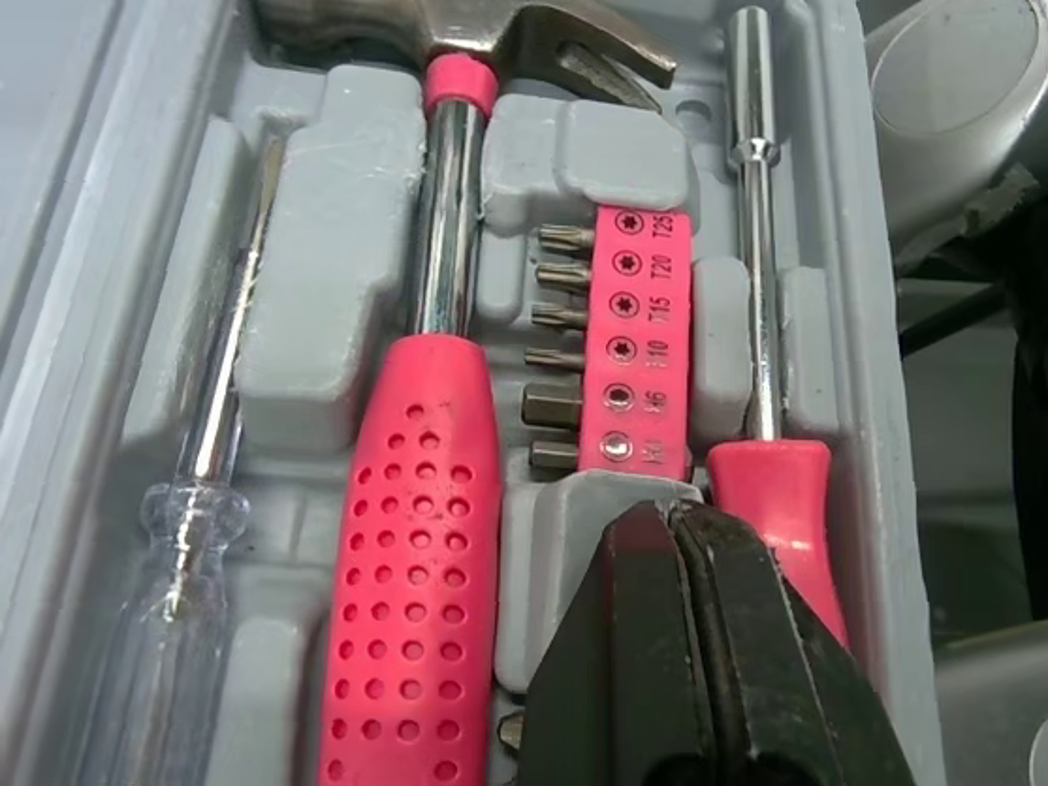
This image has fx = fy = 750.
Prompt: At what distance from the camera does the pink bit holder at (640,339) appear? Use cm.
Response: Maybe 11.5 cm.

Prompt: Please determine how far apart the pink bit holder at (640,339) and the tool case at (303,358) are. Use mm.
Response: Around 49 mm.

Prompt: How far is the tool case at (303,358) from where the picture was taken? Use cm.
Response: Its depth is about 10.5 cm.

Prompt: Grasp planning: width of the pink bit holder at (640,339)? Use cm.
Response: Something like 1.6 cm.

